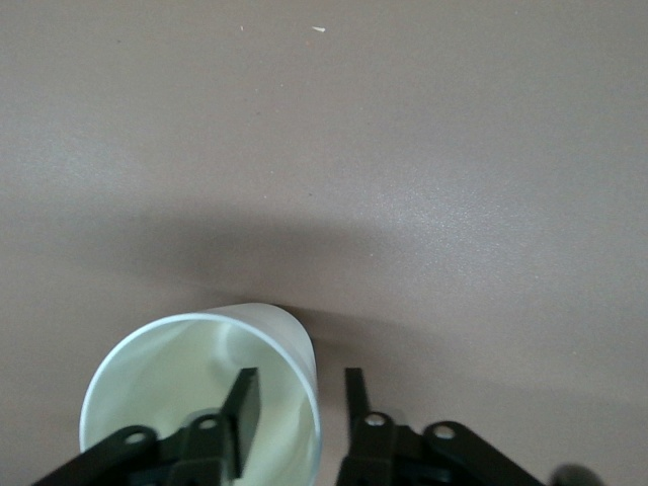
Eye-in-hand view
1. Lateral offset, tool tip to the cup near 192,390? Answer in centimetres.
5.1 centimetres left, roughly.
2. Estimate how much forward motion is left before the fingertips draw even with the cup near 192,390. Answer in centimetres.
The cup near 192,390 is 1.5 centimetres ahead.
